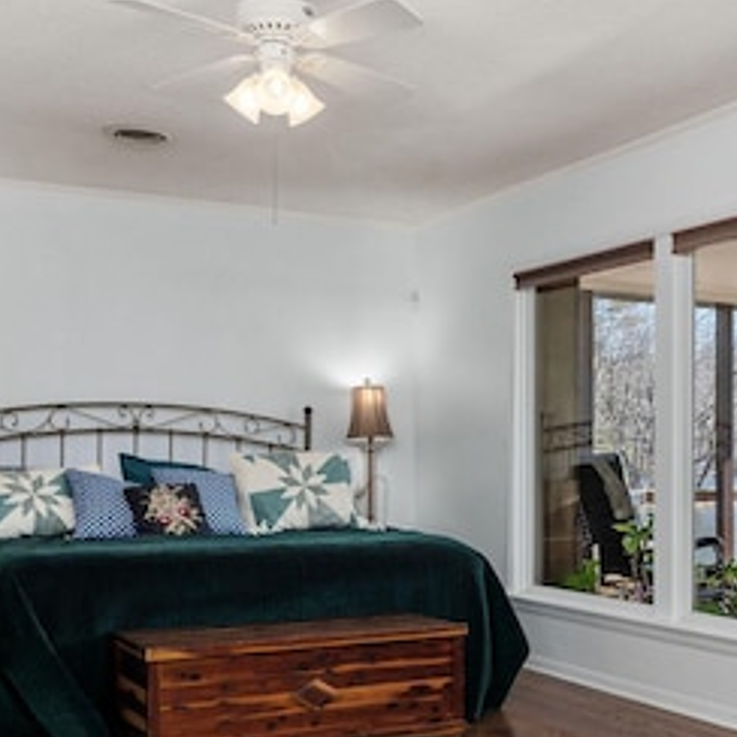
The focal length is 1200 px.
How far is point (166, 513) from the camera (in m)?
5.40
